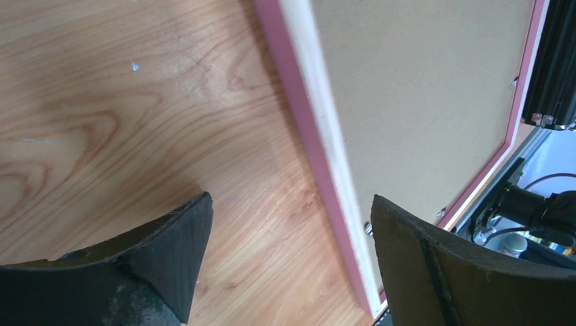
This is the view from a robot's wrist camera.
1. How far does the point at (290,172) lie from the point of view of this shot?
7.3 inches
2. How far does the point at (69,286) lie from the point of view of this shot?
2.1 inches
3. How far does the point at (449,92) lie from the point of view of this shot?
11.1 inches
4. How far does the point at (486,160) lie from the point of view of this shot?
17.9 inches
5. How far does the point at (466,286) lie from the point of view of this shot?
2.7 inches
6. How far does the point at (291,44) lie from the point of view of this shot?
5.6 inches
